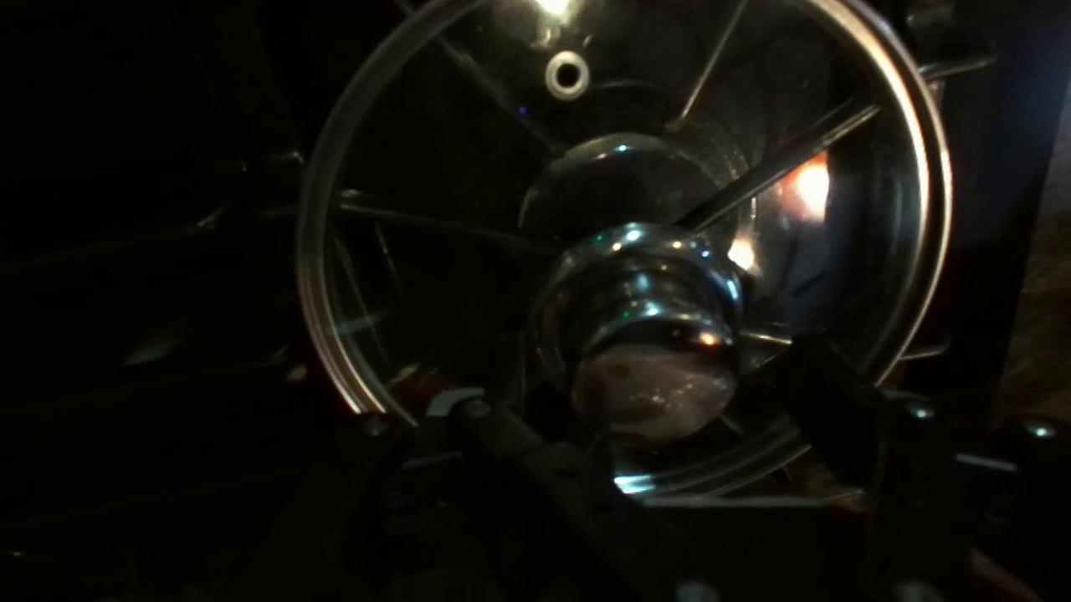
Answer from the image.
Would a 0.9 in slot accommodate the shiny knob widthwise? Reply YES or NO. NO
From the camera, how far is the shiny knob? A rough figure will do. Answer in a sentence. The shiny knob sits about 6 in away.
